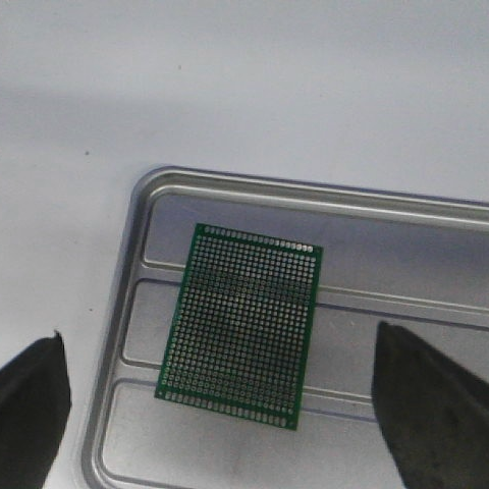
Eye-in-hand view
the green perforated circuit board at [237, 345] aperture needed - 2.3 in
the green perforated circuit board at [237, 345] depth value - 8.6 in
the grey metal tray at [445, 269] z distance from camera - 9.0 in
